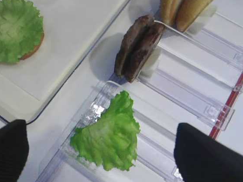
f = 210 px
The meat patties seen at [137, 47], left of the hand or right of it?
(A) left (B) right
(B) right
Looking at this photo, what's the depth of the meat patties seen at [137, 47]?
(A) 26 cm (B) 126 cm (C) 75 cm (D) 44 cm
(A) 26 cm
